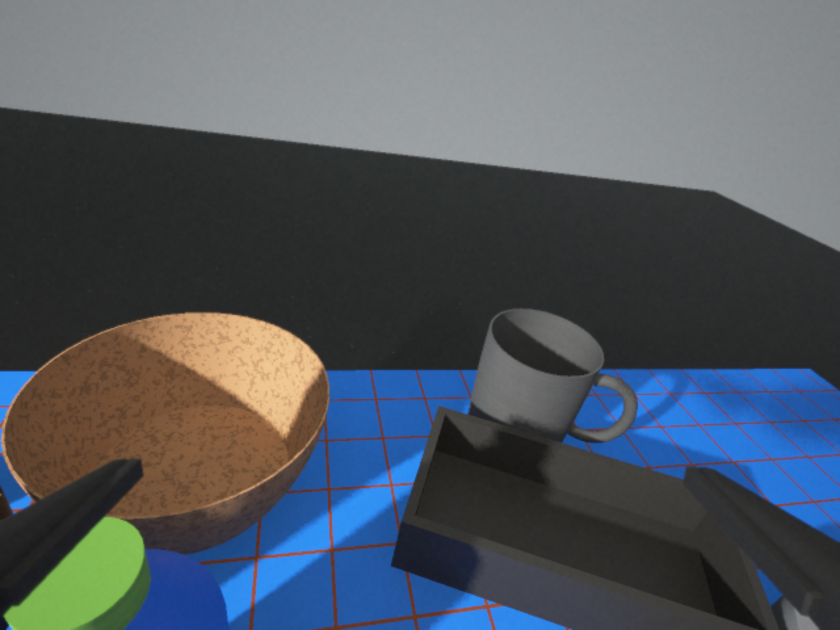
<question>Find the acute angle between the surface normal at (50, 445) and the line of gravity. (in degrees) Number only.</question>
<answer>70</answer>
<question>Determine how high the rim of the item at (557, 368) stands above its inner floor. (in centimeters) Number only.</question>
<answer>8.9</answer>
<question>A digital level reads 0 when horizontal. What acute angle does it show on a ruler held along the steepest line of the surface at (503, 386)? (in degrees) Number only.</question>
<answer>89</answer>
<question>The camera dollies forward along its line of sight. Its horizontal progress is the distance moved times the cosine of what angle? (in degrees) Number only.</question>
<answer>32</answer>
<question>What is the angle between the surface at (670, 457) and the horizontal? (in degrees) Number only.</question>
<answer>0</answer>
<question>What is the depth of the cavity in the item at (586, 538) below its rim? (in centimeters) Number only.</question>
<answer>4.0</answer>
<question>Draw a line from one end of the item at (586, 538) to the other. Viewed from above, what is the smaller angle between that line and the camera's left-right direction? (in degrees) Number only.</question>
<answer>14</answer>
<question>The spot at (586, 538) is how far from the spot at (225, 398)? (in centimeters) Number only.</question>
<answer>28.9</answer>
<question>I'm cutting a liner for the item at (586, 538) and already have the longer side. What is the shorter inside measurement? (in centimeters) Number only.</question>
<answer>8.9</answer>
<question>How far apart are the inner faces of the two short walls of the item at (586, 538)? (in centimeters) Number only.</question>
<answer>19.6</answer>
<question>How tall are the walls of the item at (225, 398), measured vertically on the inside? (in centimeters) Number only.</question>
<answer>7.2</answer>
